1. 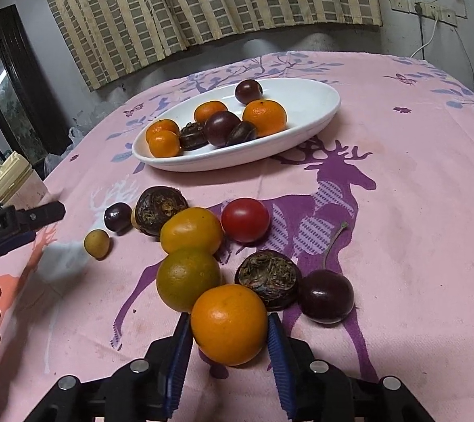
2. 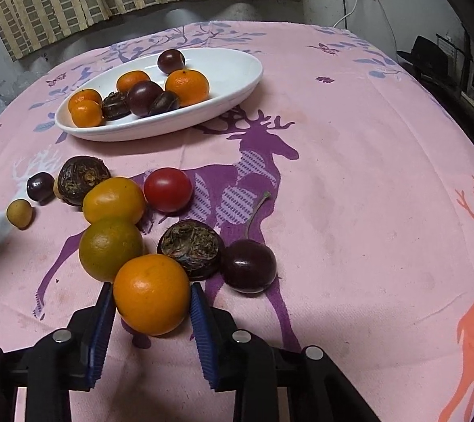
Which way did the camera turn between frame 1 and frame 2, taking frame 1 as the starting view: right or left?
right

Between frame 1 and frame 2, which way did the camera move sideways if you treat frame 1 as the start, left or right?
right

